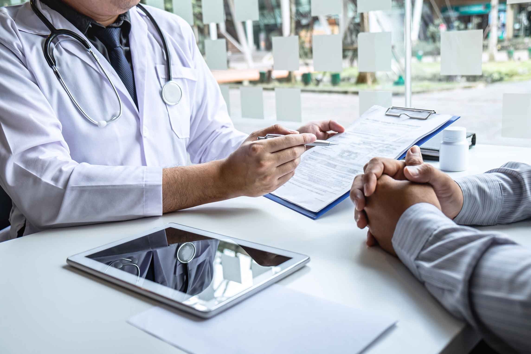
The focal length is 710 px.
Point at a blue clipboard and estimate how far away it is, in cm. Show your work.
Pixel: (345, 195)
Opposite edges: (292, 209), (460, 117)
Size in the image = sqrt((460 - 292)^2 + (209 - 117)^2) = 192 px
Physical size ≈ 25.9 cm
Depth = focal length * physical size / size in the image = 710 * 25.9 / 192 = 95.8 cm
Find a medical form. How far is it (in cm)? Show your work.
Pixel: (353, 156)
Opposite edges: (281, 198), (450, 115)
Size in the image = sqrt((450 - 281)^2 + (198 - 115)^2) = 188 px
Physical size ≈ 27.4 cm
Depth = focal length * physical size / size in the image = 710 * 27.4 / 188 = 103.5 cm
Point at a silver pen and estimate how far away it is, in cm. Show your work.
Pixel: (311, 144)
Opposite edges: (258, 137), (336, 144)
Size in the image = sqrt((336 - 258)^2 + (144 - 137)^2) = 78 px
Physical size ≈ 10.7 cm
Depth = focal length * physical size / size in the image = 710 * 10.7 / 78 = 97.4 cm
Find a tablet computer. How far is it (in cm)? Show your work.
Pixel: (189, 268)
Opposite edges: (66, 262), (302, 266)
Size in the image = sqrt((302 - 66)^2 + (266 - 262)^2) = 236 px
Physical size ≈ 26.3 cm
Depth = focal length * physical size / size in the image = 710 * 26.3 / 236 = 79.1 cm
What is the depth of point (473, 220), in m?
0.87
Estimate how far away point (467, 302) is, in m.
0.68
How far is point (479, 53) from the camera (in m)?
1.27
